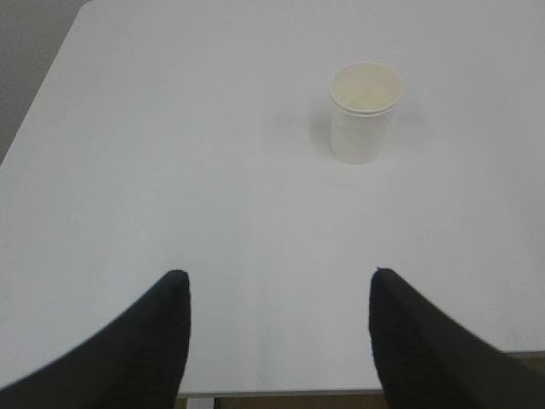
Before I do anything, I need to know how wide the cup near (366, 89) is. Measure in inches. ~2.1 inches.
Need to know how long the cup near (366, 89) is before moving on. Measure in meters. ~0.100 meters.
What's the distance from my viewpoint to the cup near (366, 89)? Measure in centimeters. ~43.6 centimeters.
